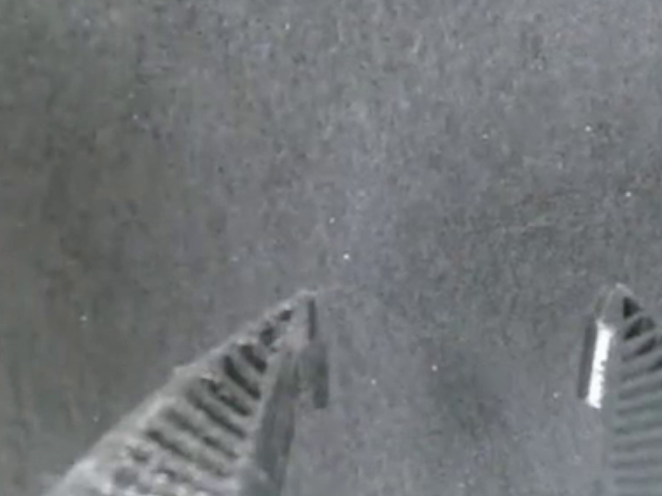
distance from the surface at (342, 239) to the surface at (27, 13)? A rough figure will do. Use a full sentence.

The Euclidean distance from the surface at (342, 239) to the surface at (27, 13) measures 77 mm.

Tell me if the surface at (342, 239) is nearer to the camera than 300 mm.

yes

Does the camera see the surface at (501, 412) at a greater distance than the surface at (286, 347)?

yes

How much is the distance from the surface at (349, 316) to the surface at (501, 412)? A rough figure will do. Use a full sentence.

The Euclidean distance from the surface at (349, 316) to the surface at (501, 412) measures 34 mm.

